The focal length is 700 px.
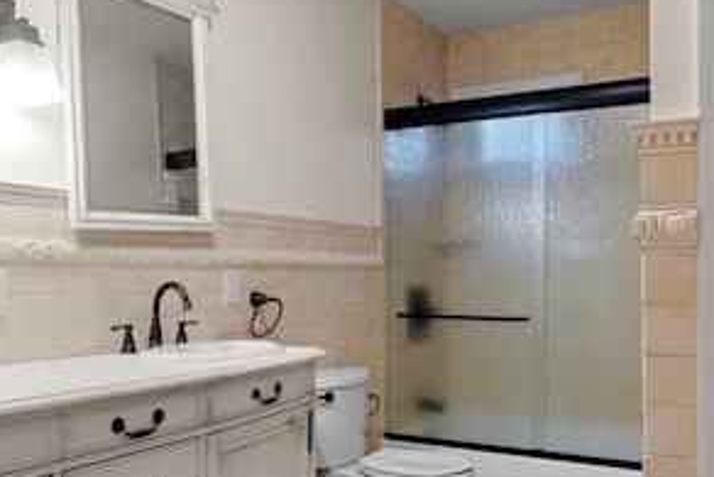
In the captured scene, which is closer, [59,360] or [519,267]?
[59,360]

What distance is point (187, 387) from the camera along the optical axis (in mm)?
1570

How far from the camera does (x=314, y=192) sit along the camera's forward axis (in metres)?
2.95

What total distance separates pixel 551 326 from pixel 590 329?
17cm

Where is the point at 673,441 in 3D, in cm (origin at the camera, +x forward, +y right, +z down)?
(117, 55, 35)

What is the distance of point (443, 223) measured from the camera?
339 centimetres

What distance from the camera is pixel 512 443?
10.2 feet

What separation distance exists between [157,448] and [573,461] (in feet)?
6.52

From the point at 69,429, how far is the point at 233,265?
3.90ft

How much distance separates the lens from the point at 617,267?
115 inches

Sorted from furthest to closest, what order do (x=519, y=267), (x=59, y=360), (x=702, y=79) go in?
(x=519, y=267)
(x=59, y=360)
(x=702, y=79)

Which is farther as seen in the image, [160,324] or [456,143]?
[456,143]

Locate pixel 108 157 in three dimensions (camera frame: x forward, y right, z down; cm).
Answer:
(208, -72, -23)

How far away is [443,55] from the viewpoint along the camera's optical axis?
13.4ft

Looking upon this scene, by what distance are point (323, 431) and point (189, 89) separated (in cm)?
129

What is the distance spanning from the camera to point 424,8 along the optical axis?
3704 mm

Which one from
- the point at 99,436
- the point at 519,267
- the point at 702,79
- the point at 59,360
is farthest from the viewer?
the point at 519,267

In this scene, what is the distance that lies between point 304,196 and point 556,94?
1.19 m

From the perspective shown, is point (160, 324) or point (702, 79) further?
point (160, 324)

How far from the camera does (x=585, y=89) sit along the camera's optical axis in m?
3.00

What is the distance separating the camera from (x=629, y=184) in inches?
115

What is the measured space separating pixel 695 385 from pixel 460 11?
2.95 m

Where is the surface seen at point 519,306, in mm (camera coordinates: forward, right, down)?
(3162, 745, 318)
